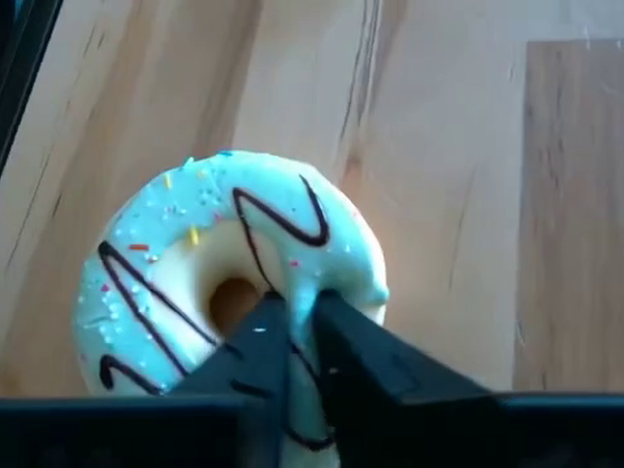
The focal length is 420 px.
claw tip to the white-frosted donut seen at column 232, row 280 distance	0.02 m
